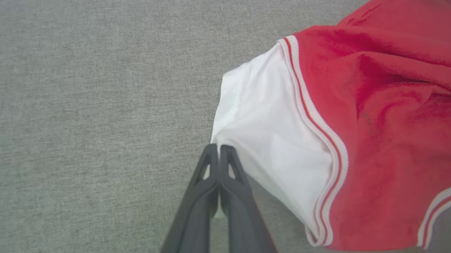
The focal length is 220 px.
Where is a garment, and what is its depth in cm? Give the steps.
Pixel: (366, 117)
Opposite edges: (336, 25), (433, 223)
Size in the image = sqrt((433 - 336)**2 + (223 - 25)**2) = 220 px
Real size ~ 17.5 cm
Depth = focal length * real size / size in the image = 220 * 17.5 / 220 = 17.5 cm
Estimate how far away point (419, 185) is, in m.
0.167
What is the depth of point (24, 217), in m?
0.132
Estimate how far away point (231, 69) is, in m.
0.183
